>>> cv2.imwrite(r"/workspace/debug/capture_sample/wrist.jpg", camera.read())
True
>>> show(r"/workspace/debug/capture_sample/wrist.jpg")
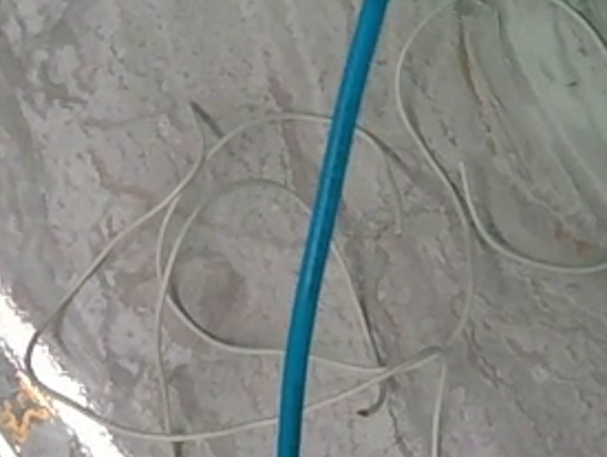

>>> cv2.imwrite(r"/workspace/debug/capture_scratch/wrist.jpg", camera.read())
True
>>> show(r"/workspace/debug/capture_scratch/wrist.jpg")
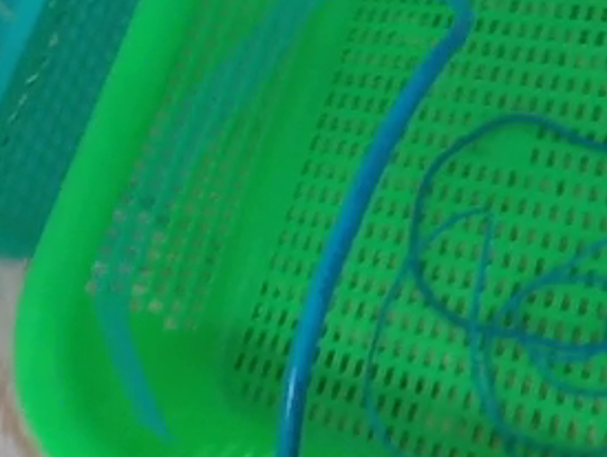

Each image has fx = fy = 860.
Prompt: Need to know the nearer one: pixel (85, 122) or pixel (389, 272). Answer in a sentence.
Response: Measured from the camera, the closer of pixel (85, 122) and pixel (389, 272) is pixel (389, 272).

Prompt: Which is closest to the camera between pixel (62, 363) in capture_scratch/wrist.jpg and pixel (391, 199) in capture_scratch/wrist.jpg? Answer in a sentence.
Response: Comparing how far pixel (62, 363) in capture_scratch/wrist.jpg and pixel (391, 199) in capture_scratch/wrist.jpg are from the camera, the nearer is pixel (62, 363) in capture_scratch/wrist.jpg.

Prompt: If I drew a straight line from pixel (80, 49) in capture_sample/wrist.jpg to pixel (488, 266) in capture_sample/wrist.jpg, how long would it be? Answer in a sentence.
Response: Pixel (488, 266) in capture_sample/wrist.jpg lies at a distance from pixel (80, 49) in capture_sample/wrist.jpg of about 143 mm.

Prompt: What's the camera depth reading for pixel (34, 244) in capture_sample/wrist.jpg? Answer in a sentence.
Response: Judging by eye, pixel (34, 244) in capture_sample/wrist.jpg is 264 mm from the camera.

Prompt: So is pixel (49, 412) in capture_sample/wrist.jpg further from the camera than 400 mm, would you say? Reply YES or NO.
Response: NO

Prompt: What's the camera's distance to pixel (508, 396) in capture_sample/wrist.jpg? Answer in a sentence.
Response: From where the picture was taken, pixel (508, 396) in capture_sample/wrist.jpg is about 246 mm away.

